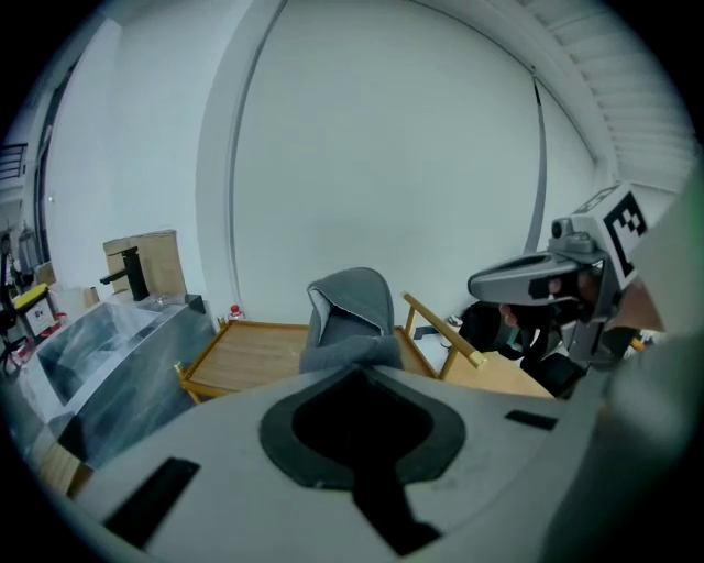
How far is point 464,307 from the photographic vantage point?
35.13 inches

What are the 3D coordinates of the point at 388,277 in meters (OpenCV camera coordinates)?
(0.156, -0.018, 0.727)

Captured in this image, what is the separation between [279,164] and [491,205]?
101.6 centimetres

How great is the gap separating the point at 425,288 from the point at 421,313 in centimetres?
33.5

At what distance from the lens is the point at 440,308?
851 mm

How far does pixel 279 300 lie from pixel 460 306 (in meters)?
0.970

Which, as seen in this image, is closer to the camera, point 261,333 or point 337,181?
point 261,333

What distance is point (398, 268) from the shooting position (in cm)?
72.1

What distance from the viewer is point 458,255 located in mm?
757

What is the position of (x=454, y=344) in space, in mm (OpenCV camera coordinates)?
(236, 148, 340)

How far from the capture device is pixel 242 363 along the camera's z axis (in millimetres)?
379

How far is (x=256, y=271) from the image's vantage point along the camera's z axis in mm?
610

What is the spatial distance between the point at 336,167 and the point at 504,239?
101.3 centimetres

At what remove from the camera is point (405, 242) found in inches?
26.92

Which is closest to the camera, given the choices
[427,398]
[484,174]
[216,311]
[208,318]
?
[427,398]

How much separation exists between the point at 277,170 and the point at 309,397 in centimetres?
68.2

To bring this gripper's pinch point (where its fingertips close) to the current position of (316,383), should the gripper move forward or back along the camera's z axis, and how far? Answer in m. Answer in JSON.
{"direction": "back", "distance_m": 0.029}

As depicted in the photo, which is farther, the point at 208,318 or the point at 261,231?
the point at 261,231

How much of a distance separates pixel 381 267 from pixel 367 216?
0.732 feet

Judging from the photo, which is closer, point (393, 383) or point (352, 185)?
point (393, 383)

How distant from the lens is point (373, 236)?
0.653 m

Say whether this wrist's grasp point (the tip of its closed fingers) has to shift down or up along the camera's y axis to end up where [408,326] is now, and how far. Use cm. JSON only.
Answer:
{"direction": "down", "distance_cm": 11.1}

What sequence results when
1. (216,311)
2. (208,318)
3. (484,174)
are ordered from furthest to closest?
(484,174), (216,311), (208,318)

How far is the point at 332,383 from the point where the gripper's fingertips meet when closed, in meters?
0.034

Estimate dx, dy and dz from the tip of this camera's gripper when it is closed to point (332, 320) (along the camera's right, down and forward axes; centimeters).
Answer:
(-2.8, -1.7, 4.2)

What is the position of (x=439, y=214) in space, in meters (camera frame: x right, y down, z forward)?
(0.383, -0.299, 0.665)

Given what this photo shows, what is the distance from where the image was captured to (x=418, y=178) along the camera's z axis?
1.951 feet
